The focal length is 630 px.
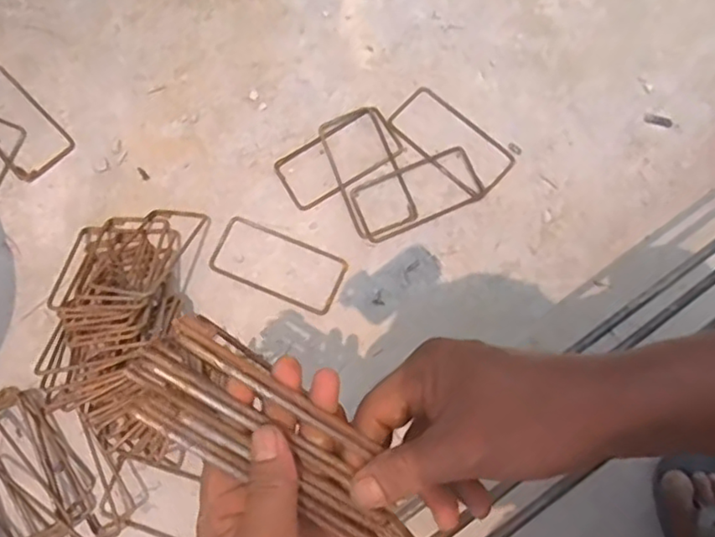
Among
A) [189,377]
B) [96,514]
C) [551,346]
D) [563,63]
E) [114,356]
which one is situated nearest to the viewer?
[189,377]

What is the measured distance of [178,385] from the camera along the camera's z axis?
0.990ft

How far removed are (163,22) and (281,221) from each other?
320 millimetres

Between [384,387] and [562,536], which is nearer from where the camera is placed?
[384,387]

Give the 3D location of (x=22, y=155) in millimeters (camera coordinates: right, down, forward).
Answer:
(-419, -141, 765)

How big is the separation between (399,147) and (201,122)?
0.25 m

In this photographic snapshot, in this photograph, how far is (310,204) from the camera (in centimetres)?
77.1

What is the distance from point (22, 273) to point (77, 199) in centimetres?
11.2

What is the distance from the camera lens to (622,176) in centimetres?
80.9

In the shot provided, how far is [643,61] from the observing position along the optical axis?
33.61 inches

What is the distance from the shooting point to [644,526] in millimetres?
725

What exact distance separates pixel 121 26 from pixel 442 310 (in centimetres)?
55.8

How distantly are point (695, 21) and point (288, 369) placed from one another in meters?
0.83

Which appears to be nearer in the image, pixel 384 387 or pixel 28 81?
pixel 384 387

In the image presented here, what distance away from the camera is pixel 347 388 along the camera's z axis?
0.72 metres

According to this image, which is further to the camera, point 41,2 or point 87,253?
point 41,2

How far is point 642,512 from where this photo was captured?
2.388 feet

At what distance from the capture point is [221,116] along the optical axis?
0.79 meters

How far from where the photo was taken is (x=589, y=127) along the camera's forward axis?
817mm

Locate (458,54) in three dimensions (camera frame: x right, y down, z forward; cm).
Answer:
(13.3, -28.0, 83.4)

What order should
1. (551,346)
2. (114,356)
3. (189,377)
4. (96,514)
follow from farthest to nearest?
(551,346) → (96,514) → (114,356) → (189,377)

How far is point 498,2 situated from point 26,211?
26.31 inches

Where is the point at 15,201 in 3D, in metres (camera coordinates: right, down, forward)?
(-0.423, -0.082, 0.756)
